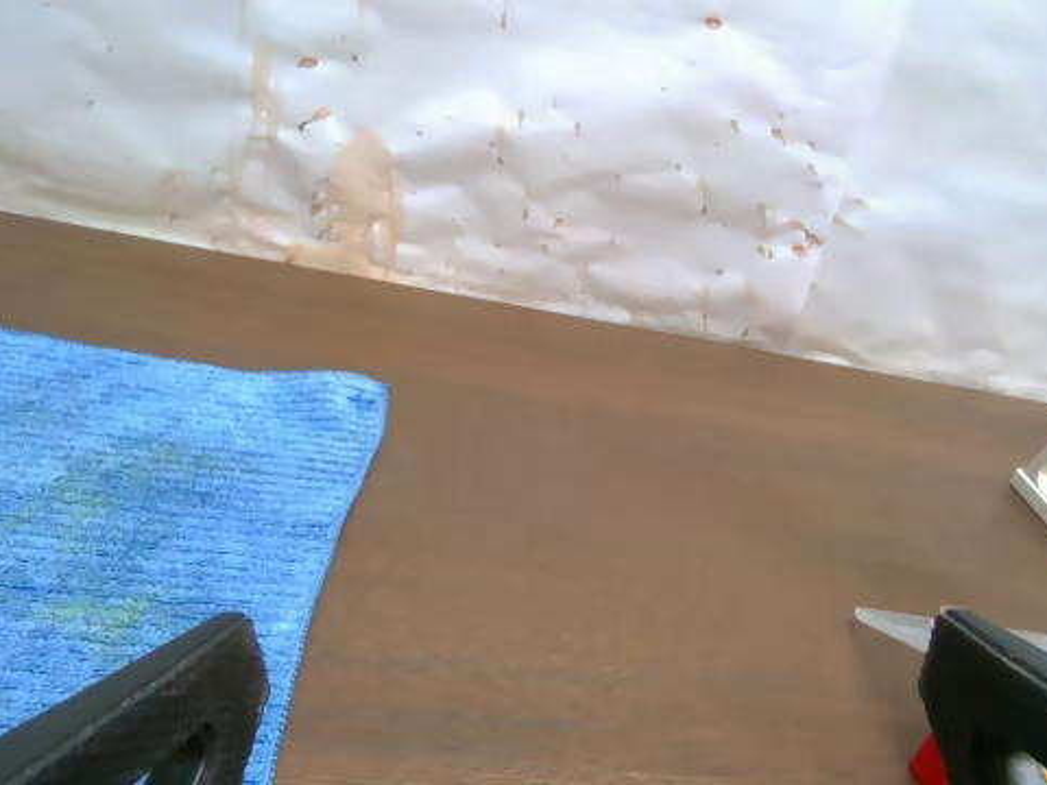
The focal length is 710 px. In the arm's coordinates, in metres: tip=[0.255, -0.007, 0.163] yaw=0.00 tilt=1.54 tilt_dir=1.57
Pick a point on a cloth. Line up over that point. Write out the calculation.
Cloth: pixel (127, 482)
Going straight down, the gripper lands: below the picture
Error right in the picture ≈ -0.192 m
Error up in the picture ≈ 0.190 m
Picture right, in the arm's axes = (cos(yaw), sin(yaw)) = (cos(0.00), sin(0.00)) = (1.000, 0.000)
Picture up, in the arm's axes = (-sin(yaw), cos(yaw)) = (0.000, 1.000)
Move = error right * picture right + error up * picture up = -0.192 * (1.000, 0.000) + 0.190 * (0.000, 1.000) = (-0.192, 0.190) m
Target = tip + move = (0.255, -0.007) + (-0.192, 0.190) = (0.063, 0.183) m
Length of the move = sqrt((-0.192)^2 + 0.190^2) = 0.270 m
Lined up to begin with (within 0.02 m)? 0.270 >= 0.02, so no
